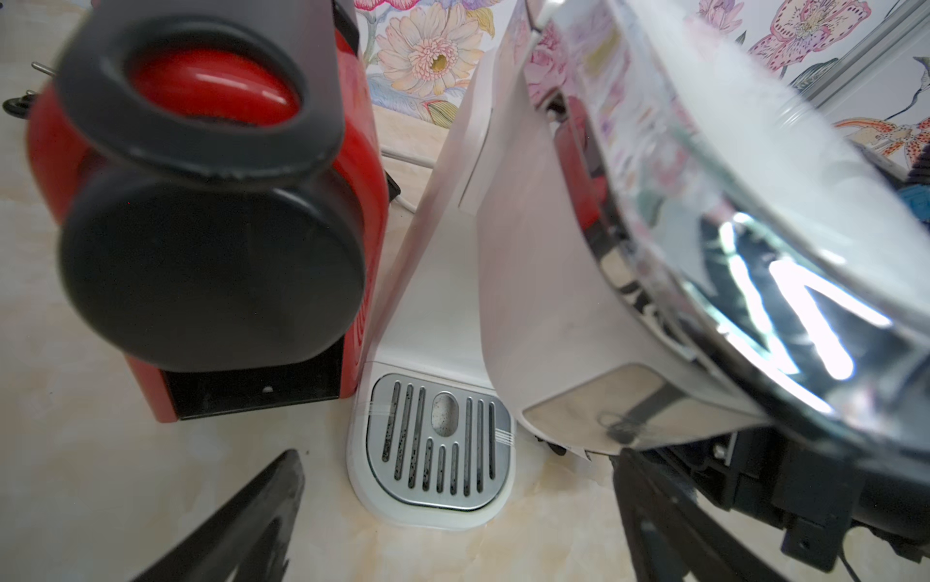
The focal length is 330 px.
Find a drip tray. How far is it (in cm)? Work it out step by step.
Position in the image: (441, 439)
Edges: (367, 434), (509, 453)
Size in pixels = √((509 − 367)² + (453 − 434)²) = 143 px
Physical size ≈ 9.8 cm
Depth = focal length × physical size ÷ size in pixels = 330 × 9.8 ÷ 143 = 22.6 cm
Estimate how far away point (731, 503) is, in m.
0.14
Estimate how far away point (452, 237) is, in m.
0.16
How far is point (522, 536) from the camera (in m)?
0.23
